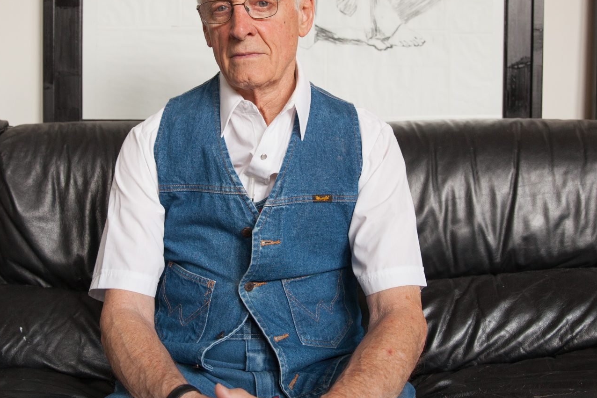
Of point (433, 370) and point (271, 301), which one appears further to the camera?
point (433, 370)

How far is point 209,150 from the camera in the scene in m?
1.57

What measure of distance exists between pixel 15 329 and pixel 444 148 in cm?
121

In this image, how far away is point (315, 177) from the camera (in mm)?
1571

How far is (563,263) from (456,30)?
820 millimetres

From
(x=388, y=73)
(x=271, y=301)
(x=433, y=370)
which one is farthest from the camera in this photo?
(x=388, y=73)

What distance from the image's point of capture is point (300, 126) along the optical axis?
1604 millimetres

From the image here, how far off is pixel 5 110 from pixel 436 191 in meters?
1.43

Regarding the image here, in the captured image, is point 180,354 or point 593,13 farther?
point 593,13

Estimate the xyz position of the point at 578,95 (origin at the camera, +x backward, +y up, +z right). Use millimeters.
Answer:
(-2571, 344, 927)

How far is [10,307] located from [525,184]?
1395mm

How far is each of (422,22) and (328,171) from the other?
1080 mm

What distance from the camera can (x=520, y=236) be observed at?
2114 mm

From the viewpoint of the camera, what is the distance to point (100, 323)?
1.60 m

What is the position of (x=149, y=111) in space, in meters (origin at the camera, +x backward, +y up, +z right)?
(-2.49, 0.28, -0.48)

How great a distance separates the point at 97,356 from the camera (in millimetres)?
1891

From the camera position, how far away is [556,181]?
2.13 meters

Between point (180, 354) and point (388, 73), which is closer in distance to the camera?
point (180, 354)

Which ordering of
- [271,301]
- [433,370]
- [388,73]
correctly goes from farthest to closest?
1. [388,73]
2. [433,370]
3. [271,301]

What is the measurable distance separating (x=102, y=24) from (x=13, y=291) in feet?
2.94

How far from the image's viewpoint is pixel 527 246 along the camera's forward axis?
6.94 ft

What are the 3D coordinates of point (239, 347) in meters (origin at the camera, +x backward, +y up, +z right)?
(-1.53, -0.29, -0.12)

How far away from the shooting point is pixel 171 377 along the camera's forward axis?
54.1 inches
